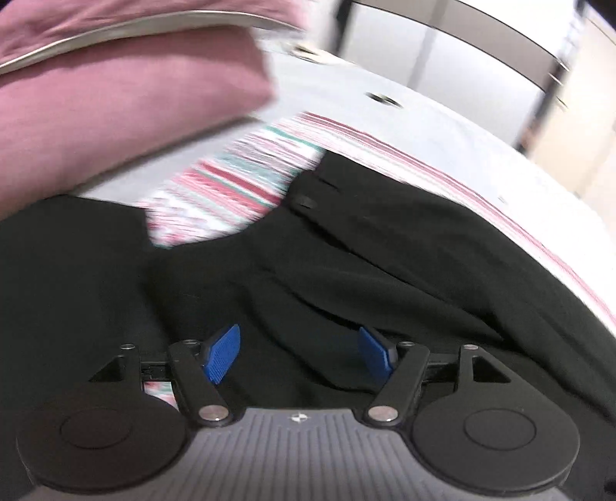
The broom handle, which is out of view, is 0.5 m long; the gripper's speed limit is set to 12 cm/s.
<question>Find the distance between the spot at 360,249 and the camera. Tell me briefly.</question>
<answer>The camera is 297 millimetres from the spot at 360,249.</answer>
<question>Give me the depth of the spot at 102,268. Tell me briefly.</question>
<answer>Somewhere near 229 millimetres.</answer>
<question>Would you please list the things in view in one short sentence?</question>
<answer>I can see pink pillows, a striped cloth, dark fabric that looks like clothing, a white surface and a gripper with blue-padded fingers.</answer>
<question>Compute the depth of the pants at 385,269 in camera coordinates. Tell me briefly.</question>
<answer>That's 284 millimetres.</answer>
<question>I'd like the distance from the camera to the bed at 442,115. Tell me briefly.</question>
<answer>885 millimetres or so.</answer>
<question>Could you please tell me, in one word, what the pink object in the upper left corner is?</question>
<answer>Pillow</answer>
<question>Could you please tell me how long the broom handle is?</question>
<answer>0.5 m long</answer>
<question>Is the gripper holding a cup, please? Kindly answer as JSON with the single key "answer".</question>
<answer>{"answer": "no"}</answer>
